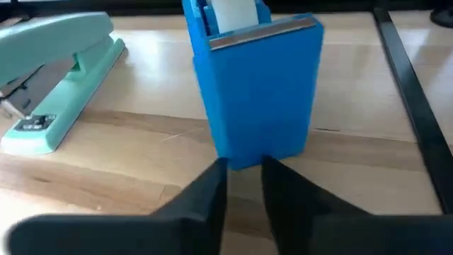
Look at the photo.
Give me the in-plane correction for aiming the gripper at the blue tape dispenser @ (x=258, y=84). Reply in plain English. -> Approximately 1mm right and 41mm up.
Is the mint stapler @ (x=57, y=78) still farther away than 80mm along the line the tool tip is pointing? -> No.
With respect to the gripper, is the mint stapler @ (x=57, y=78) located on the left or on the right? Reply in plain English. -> Pretty sure it's left.
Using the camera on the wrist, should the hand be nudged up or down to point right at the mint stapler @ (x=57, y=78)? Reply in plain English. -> Head up to aim at the mint stapler @ (x=57, y=78).
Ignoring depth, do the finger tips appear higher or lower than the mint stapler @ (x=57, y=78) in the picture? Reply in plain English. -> The finger tips are lower in the picture.
